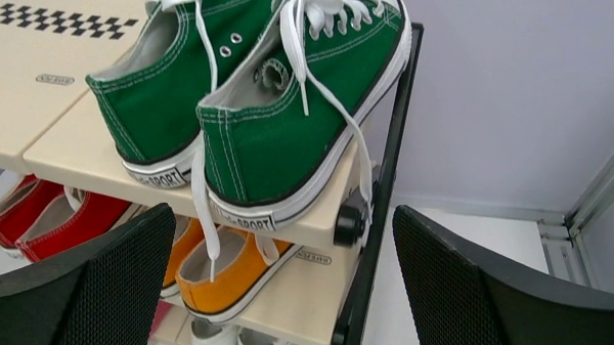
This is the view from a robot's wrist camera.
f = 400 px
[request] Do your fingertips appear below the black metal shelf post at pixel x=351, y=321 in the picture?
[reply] No.
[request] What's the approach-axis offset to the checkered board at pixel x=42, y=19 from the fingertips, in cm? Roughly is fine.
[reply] 31 centimeters from the fingertips.
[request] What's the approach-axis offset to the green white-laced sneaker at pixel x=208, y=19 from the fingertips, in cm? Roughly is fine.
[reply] 15 centimeters from the fingertips.
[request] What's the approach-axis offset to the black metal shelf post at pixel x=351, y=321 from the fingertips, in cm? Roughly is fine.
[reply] 5 centimeters from the fingertips.
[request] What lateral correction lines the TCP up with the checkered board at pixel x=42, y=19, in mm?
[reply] Around 263 millimeters to the left.
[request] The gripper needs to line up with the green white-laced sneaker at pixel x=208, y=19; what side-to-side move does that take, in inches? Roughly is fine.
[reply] Approximately 2 inches to the left.
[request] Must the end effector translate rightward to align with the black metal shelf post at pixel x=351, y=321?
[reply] yes
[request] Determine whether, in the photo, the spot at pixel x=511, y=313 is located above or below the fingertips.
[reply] The spot at pixel x=511, y=313 appears below the fingertips in the photo.
